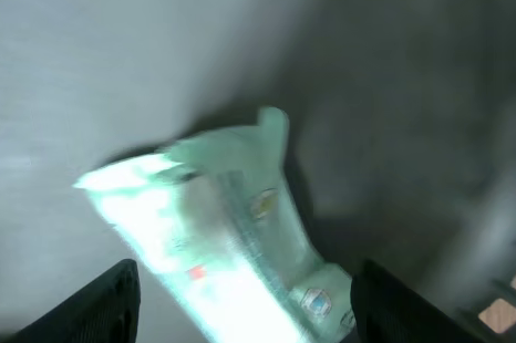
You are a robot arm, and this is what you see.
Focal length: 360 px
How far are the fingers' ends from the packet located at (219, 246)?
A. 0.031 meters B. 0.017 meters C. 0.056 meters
A
